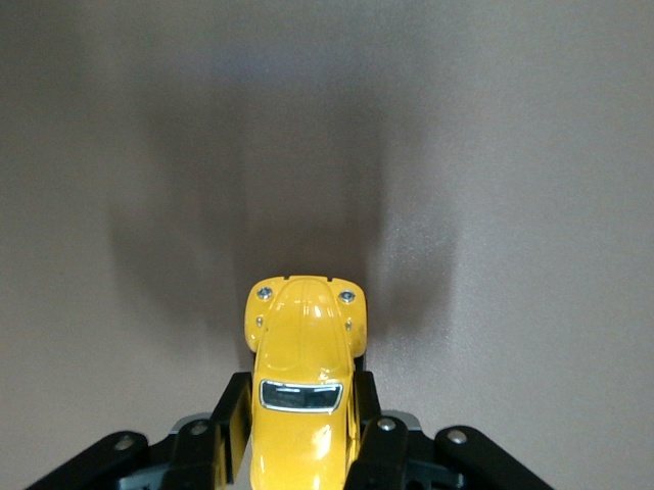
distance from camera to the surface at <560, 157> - 14 cm
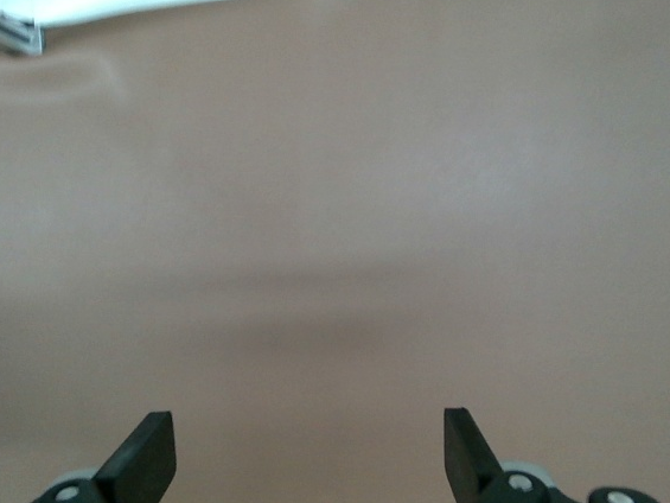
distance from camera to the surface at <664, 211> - 61 cm
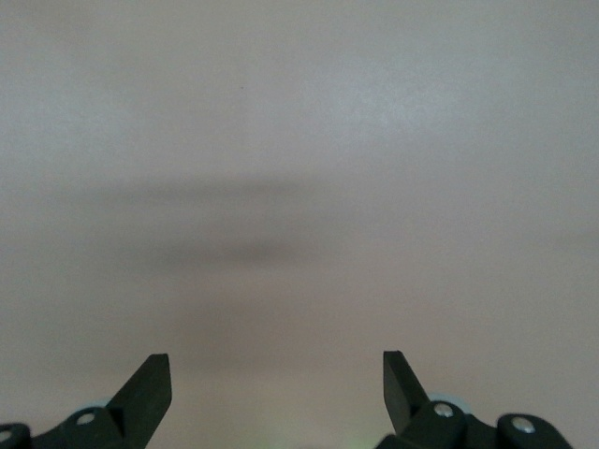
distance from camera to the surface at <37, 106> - 56 cm
